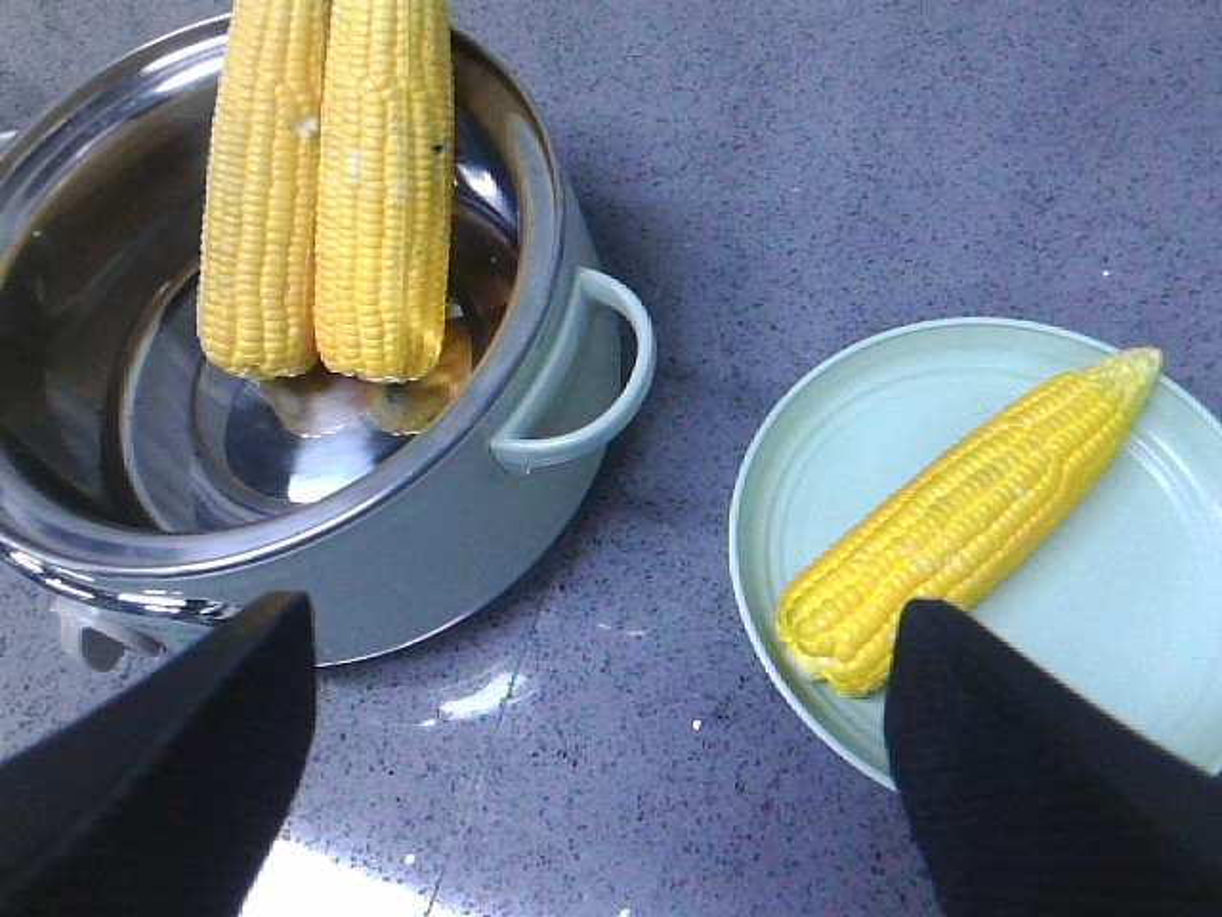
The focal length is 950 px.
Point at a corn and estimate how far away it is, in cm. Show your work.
Pixel: (948, 535)
Endpoints: (800, 663), (1160, 352)
Apparent size = √((1160 − 800)² + (663 − 352)²) = 476 px
Real size ≈ 18.4 cm
Depth = focal length × real size ÷ apparent size = 950 × 18.4 ÷ 476 = 36.7 cm
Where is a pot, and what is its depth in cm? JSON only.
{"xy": [176, 488], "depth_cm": 39.9}
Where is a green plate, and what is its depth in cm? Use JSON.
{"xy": [1114, 606], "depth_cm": 36.0}
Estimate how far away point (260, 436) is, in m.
0.42
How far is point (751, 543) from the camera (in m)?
0.38
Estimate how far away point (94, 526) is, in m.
0.30
